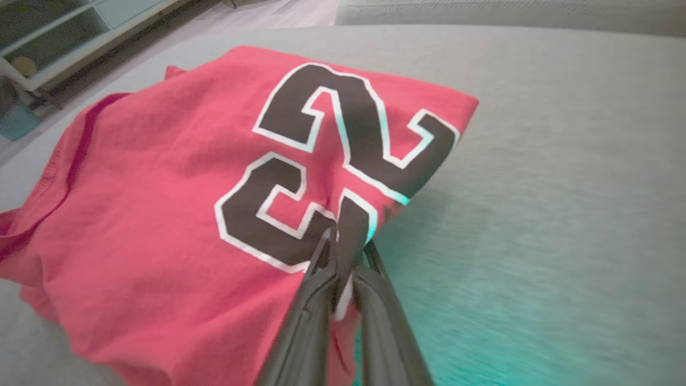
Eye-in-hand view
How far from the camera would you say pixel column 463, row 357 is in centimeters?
9.2 centimeters
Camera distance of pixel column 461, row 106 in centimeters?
10.1 centimeters
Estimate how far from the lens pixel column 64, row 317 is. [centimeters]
10.0 centimeters
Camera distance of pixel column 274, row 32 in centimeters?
35.2 centimeters
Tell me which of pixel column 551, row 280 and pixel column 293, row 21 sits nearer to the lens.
pixel column 551, row 280
